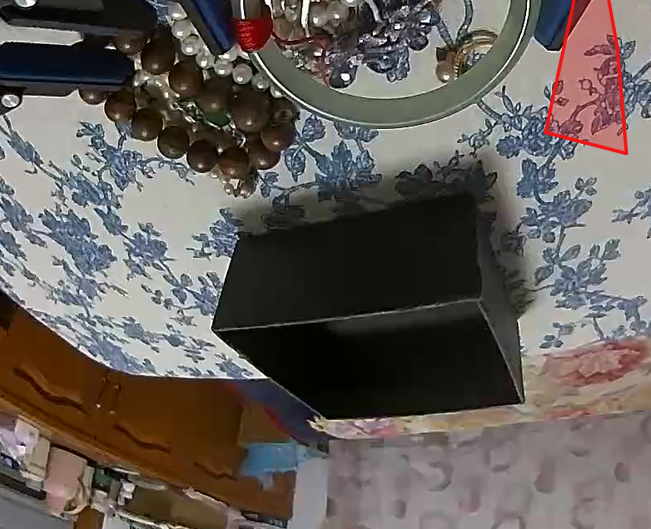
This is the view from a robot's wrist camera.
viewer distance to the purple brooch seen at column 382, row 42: 6.0in
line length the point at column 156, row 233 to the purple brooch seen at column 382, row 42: 7.2in
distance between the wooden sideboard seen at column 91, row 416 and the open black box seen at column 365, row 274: 58.2in
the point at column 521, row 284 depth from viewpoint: 10.9in
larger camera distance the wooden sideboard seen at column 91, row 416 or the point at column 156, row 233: the wooden sideboard seen at column 91, row 416
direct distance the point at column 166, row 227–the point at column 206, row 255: 1.2in
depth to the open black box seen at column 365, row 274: 8.6in
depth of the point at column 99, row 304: 15.0in
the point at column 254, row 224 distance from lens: 10.4in
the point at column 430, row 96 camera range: 4.9in
